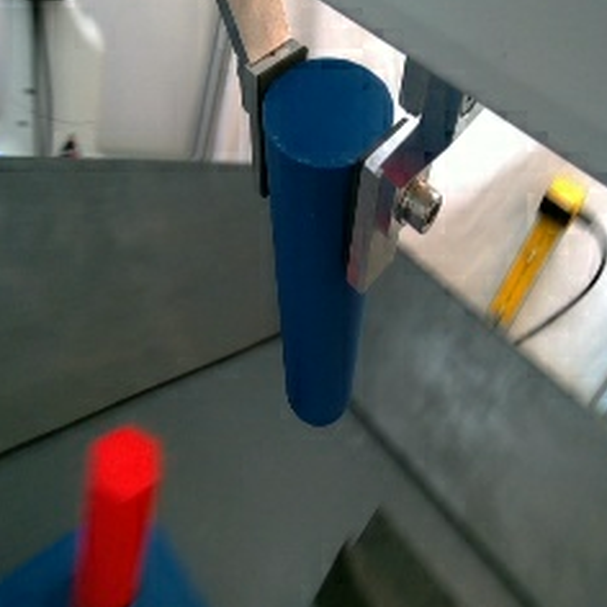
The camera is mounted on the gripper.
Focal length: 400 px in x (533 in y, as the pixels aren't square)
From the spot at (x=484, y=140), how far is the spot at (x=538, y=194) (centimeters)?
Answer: approx 10.4 centimetres
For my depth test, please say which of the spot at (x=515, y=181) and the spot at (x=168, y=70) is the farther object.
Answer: The spot at (x=168, y=70) is the more distant one.
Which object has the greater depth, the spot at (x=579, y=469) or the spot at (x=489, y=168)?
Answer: It's the spot at (x=489, y=168).
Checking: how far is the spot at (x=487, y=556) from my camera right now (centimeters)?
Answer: Looks like 50.8 centimetres.
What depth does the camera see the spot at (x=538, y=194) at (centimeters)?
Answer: Approximately 61.4 centimetres.
